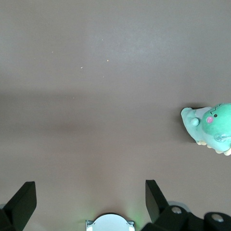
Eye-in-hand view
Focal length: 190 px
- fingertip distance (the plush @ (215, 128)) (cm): 41.0
